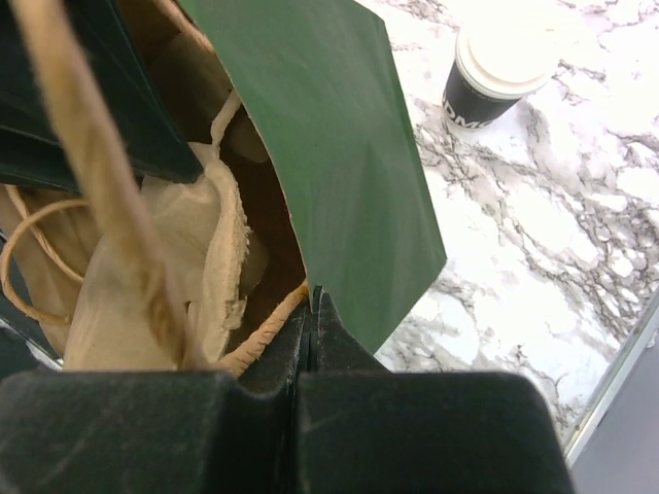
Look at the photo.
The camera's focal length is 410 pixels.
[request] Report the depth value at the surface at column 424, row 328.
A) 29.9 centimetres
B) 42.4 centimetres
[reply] B) 42.4 centimetres
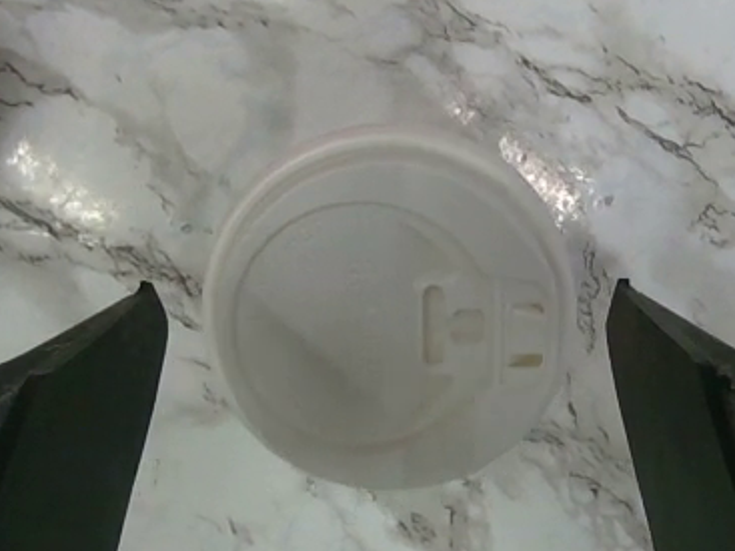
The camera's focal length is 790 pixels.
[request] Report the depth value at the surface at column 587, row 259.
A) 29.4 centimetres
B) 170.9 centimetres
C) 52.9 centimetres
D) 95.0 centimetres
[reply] A) 29.4 centimetres
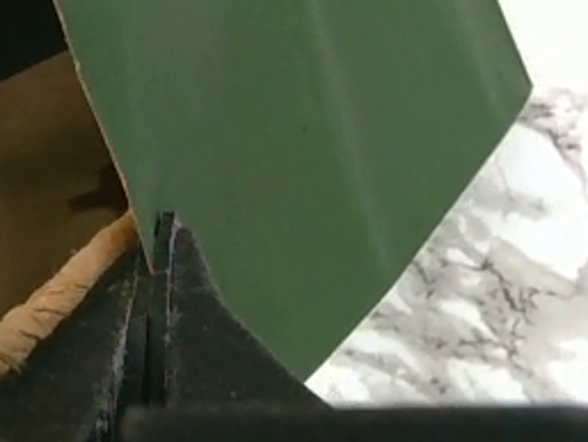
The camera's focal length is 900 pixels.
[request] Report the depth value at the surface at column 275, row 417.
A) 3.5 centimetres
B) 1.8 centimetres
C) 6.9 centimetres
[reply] A) 3.5 centimetres
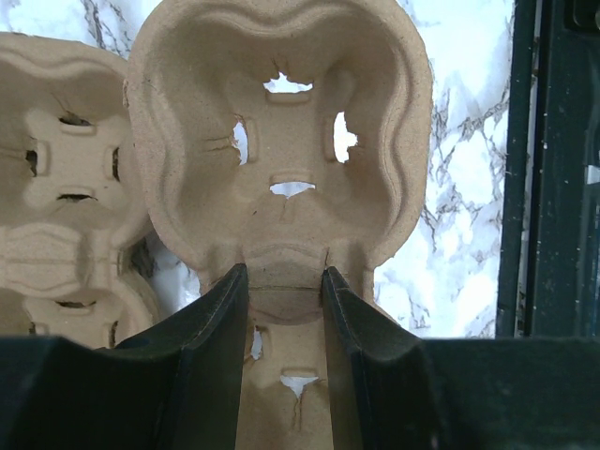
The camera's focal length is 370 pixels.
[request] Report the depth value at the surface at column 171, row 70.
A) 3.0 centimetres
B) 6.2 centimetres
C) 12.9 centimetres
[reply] C) 12.9 centimetres
